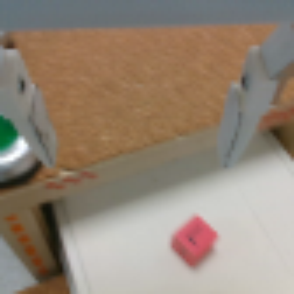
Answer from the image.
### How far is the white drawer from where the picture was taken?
That's 16.2 inches.

